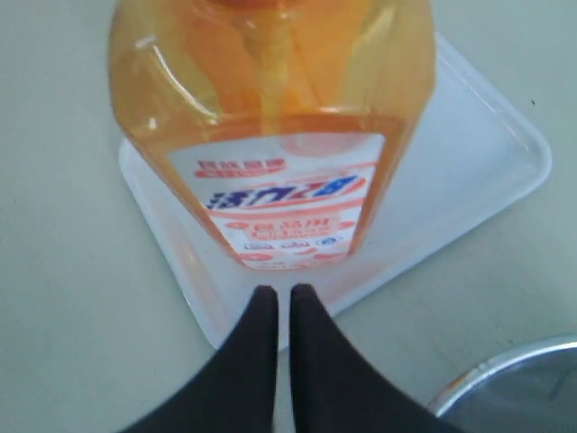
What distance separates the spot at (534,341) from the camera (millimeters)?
196mm
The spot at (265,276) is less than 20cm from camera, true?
No
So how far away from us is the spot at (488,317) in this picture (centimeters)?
26.9cm
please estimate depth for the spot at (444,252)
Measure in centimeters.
28.6cm
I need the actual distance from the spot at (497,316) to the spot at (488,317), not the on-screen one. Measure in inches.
0.2in
